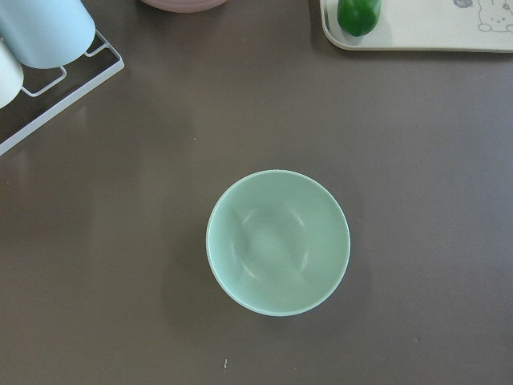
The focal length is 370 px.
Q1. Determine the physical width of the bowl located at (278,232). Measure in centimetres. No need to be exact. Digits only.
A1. 13

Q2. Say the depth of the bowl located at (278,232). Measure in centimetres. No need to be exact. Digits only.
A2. 40

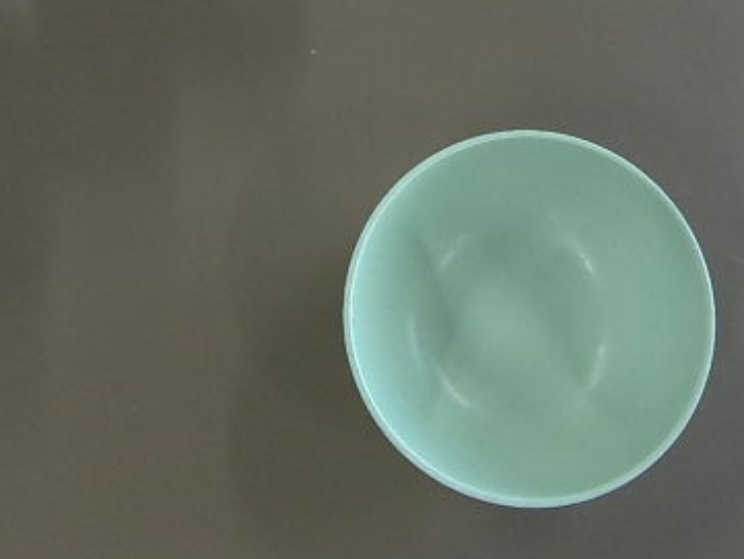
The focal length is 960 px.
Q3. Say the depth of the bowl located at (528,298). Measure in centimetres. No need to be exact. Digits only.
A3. 40

